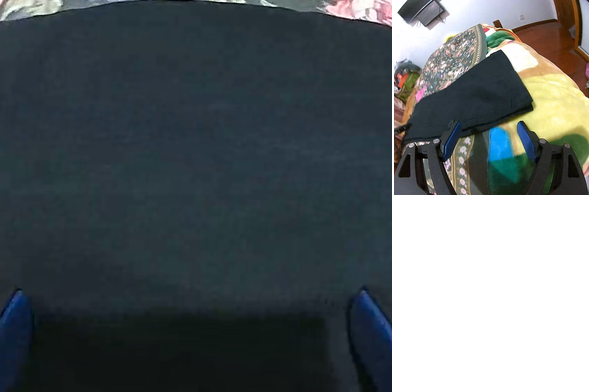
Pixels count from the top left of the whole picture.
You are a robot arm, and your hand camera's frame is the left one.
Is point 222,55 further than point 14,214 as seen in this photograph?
Yes

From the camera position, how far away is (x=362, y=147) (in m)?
0.150

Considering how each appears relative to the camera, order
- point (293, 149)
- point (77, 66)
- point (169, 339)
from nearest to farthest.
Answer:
point (169, 339) → point (293, 149) → point (77, 66)

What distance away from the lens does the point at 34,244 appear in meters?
0.130

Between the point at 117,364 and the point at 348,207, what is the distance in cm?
8.7

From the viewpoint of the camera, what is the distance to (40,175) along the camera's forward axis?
0.143 m

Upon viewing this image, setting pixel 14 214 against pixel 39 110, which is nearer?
pixel 14 214

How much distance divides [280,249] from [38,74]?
0.119m

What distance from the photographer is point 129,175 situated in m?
0.142

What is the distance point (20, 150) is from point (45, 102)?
0.078 ft

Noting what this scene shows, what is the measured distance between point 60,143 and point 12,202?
0.029m

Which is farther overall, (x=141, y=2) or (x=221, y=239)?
(x=141, y=2)

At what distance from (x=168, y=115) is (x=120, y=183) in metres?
0.034

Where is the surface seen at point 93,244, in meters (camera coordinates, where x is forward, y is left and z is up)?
(0.130, 0.032, -0.015)

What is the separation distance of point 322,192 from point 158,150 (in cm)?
5.7

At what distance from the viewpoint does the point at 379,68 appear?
0.572ft

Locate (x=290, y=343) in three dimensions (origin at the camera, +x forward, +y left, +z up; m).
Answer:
(0.118, -0.027, -0.043)

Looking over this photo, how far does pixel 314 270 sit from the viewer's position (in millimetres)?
127

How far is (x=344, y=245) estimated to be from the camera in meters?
0.130

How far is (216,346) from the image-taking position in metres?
0.118

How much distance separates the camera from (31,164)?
0.479ft

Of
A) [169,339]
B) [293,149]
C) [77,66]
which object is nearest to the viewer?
[169,339]

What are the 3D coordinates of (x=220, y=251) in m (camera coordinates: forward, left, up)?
(0.129, -0.007, -0.017)
